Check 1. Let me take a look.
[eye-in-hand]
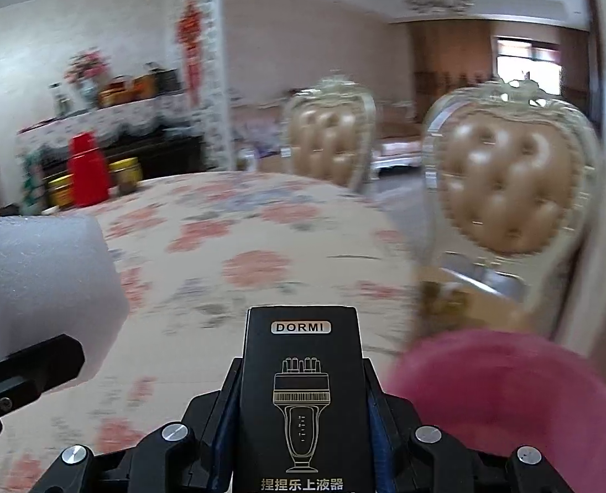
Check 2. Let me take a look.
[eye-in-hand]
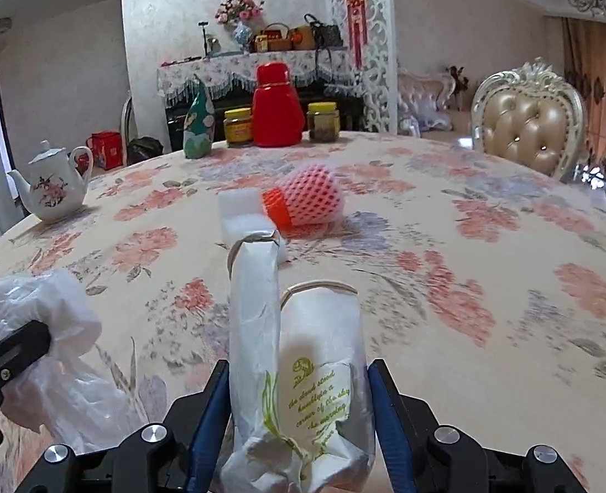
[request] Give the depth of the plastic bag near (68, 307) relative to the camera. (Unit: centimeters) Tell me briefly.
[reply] Roughly 14 centimeters.
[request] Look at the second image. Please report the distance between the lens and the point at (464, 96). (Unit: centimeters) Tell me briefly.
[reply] Approximately 335 centimeters.
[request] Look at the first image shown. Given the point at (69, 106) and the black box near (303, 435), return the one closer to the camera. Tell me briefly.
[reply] Going with the black box near (303, 435).
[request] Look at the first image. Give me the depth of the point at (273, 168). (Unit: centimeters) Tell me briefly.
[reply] Approximately 289 centimeters.
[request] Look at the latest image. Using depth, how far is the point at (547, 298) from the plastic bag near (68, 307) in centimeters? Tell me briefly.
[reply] 38 centimeters
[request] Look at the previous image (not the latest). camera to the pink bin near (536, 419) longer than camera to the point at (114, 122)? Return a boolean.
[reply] False
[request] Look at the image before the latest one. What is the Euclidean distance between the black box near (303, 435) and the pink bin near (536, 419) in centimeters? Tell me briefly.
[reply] approx 30 centimeters
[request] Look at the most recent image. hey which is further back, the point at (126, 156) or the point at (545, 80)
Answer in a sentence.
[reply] The point at (126, 156) is further.
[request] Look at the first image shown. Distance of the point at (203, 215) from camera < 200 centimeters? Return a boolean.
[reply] True
